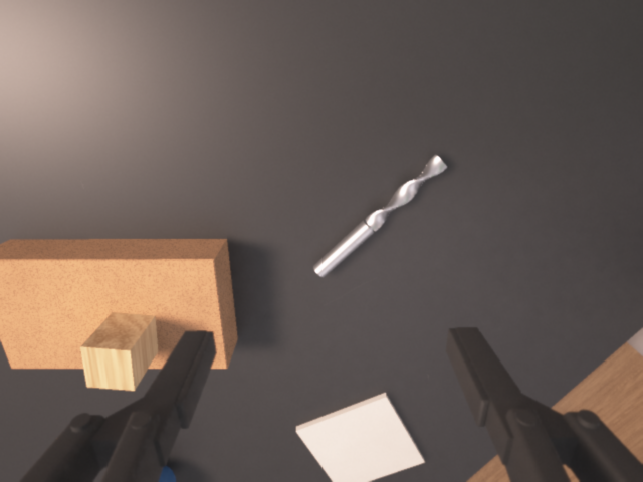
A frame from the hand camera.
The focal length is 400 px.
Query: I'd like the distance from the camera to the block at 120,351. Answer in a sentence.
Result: The depth is 9.6 inches.
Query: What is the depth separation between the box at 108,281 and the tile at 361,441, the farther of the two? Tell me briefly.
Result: Roughly 3.9 inches.
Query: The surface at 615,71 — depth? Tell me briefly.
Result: Approximately 9.9 inches.
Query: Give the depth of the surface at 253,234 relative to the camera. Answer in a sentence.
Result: The surface at 253,234 sits about 11.6 inches away.
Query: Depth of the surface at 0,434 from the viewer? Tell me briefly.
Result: About 14.8 inches.
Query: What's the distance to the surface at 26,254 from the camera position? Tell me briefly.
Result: Roughly 10.7 inches.
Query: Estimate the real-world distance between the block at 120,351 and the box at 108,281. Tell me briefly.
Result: Best guess: 2.1 inches.
